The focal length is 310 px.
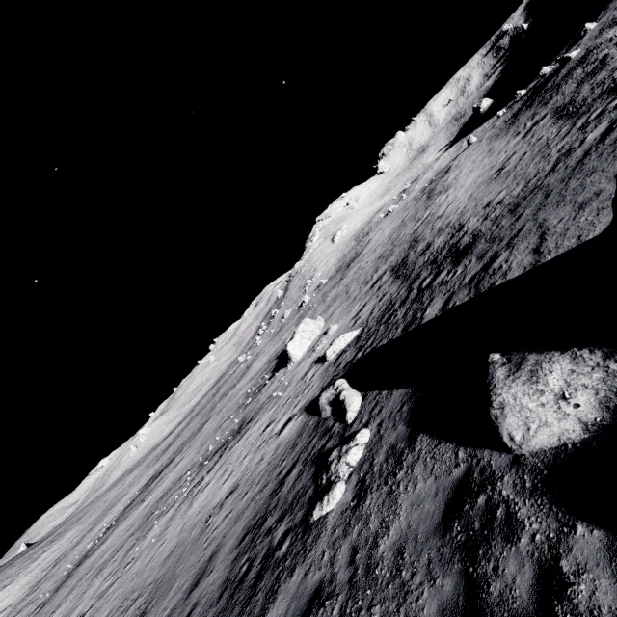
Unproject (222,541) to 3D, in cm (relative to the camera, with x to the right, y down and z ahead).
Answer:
(-366, 986, 1307)

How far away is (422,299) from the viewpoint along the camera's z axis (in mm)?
15914

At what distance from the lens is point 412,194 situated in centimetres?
6975

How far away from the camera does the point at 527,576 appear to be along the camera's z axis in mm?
3959

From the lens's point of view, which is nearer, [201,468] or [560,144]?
[560,144]

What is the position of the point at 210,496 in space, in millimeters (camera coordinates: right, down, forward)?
(-6007, 11510, 18938)

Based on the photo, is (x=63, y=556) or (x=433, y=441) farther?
(x=63, y=556)

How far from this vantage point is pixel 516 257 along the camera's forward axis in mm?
10906

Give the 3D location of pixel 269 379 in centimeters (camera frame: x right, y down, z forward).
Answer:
(-436, 791, 3444)

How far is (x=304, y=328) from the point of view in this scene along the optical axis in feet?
104

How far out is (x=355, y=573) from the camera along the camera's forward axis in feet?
20.8

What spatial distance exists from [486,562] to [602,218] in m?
9.14

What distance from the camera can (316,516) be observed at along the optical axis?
8805 mm

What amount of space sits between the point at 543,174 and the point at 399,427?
15858mm

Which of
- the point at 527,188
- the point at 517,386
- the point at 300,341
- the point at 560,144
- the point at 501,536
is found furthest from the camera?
the point at 300,341

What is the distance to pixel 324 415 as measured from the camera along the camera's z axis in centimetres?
1452

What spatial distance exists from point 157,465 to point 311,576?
52.2 m

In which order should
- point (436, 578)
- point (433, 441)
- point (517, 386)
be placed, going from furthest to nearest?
point (433, 441)
point (517, 386)
point (436, 578)

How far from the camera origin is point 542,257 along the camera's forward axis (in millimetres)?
9438

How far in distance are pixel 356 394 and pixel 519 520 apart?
8.59m

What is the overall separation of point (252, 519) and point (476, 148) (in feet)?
172

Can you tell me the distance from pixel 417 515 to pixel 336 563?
238 centimetres
